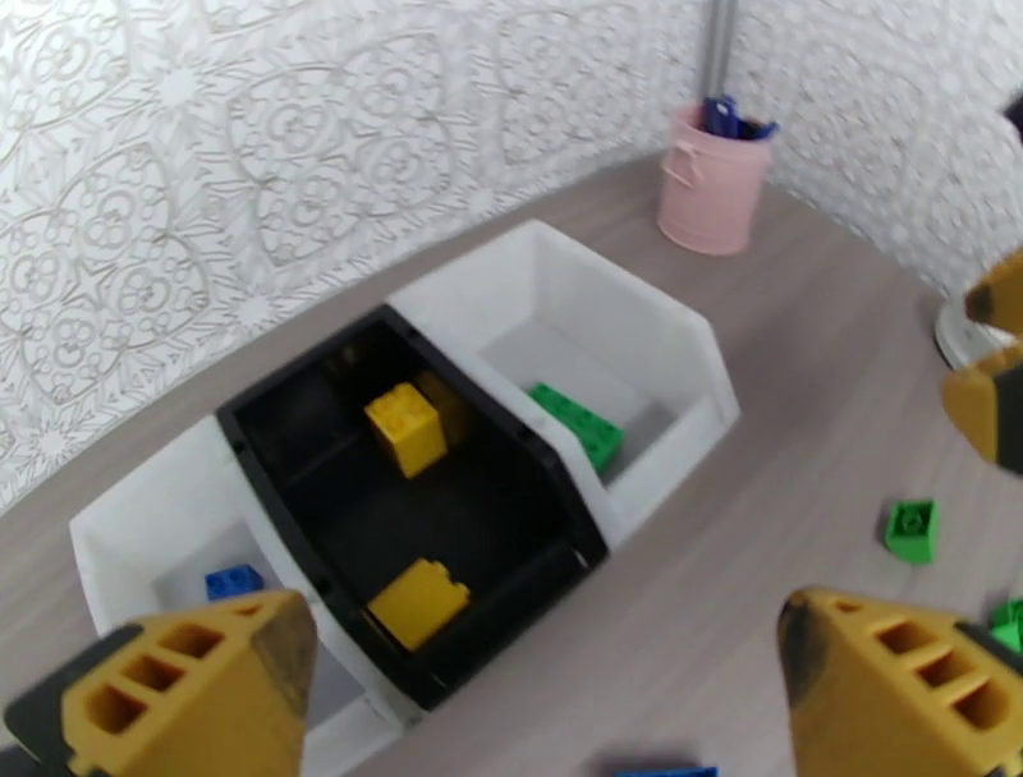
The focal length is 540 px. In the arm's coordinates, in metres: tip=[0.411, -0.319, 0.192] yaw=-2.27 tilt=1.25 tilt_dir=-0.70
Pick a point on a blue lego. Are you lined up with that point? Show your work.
Blue lego: at (235, 580)
Going straight down, the gripper lands at: (538, 724)
Error right in the picture: about -0.167 m
Error up in the picture: about 0.058 m
Picture right, in the arm's axes = (cos(yaw), sin(yaw)) = (cos(-2.27), sin(-2.27)) = (-0.644, -0.765)
Picture up, in the arm's axes = (-sin(yaw), cos(yaw)) = (0.765, -0.644)
Move = error right * picture right + error up * picture up = -0.167 * (-0.644, -0.765) + 0.058 * (0.765, -0.644) = (0.152, 0.090) m
New position = tip + move = (0.411, -0.319) + (0.152, 0.090) = (0.563, -0.229) m
Length of the move = sqrt(0.152^2 + 0.090^2) = 0.177 m
Lined up (within 0.02 m)? 0.177 >= 0.02, so no
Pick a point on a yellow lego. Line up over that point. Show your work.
Yellow lego: at (407, 422)
Going straight down, the gripper lands at: (538, 724)
Error right in the picture: about -0.072 m
Error up in the picture: about 0.156 m
Picture right, in the arm's axes = (cos(yaw), sin(yaw)) = (cos(-2.27), sin(-2.27)) = (-0.644, -0.765)
Picture up, in the arm's axes = (-sin(yaw), cos(yaw)) = (0.765, -0.644)
Move = error right * picture right + error up * picture up = -0.072 * (-0.644, -0.765) + 0.156 * (0.765, -0.644) = (0.166, -0.045) m
New position = tip + move = (0.411, -0.319) + (0.166, -0.045) = (0.577, -0.364) m
Length of the move = sqrt(0.166^2 + (-0.045)^2) = 0.172 m
Already lined up (within 0.02 m)? 0.172 >= 0.02, so no
